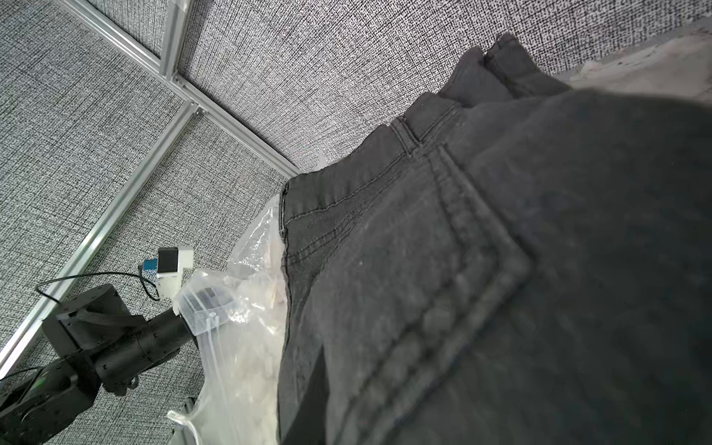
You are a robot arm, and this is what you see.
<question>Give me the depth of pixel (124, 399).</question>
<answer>~64.9 cm</answer>
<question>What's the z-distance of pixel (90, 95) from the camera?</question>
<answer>~63.0 cm</answer>
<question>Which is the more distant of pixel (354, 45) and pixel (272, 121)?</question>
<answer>pixel (272, 121)</answer>
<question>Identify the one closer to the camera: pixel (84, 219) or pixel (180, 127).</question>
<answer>pixel (84, 219)</answer>
